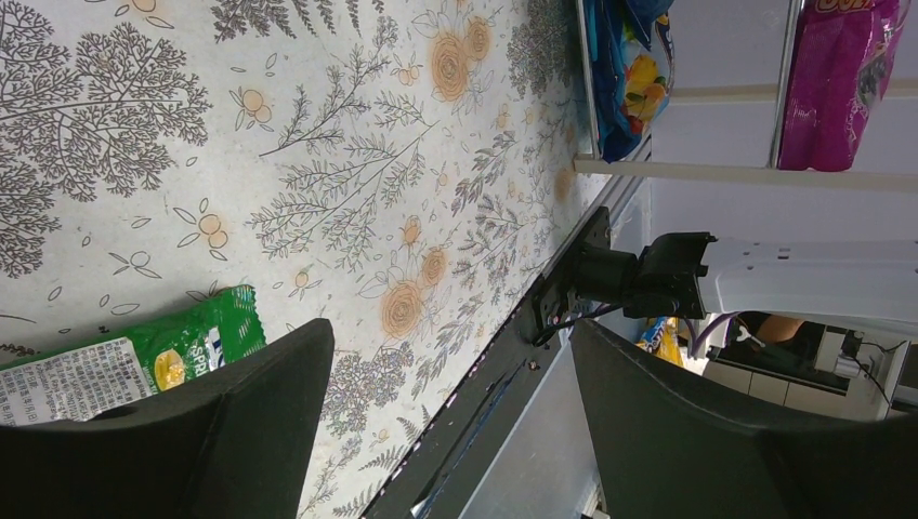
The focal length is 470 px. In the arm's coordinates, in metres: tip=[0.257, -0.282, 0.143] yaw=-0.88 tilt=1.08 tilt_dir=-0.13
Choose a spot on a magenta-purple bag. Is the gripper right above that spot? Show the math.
Magenta-purple bag: pixel (849, 32)
Spot straight below the gripper: (238, 267)
Gap right in the picture ~ 0.330 m
Gap up in the picture ~ 0.140 m
Picture right, in the arm's axes = (cos(yaw), sin(yaw)) = (cos(-0.88), sin(-0.88)) = (0.637, -0.771)
Picture up, in the arm's axes = (-sin(yaw), cos(yaw)) = (0.771, 0.637)
Move = gap right * picture right + gap up * picture up = 0.330 * (0.637, -0.771) + 0.140 * (0.771, 0.637) = (0.318, -0.165) m
Target = tip + move = (0.257, -0.282) + (0.318, -0.165) = (0.575, -0.447) m
Distance to move = sqrt(0.318**2 + (-0.165)**2) = 0.358 m
Lined up (within 0.02 m)? 0.358 >= 0.02, so no
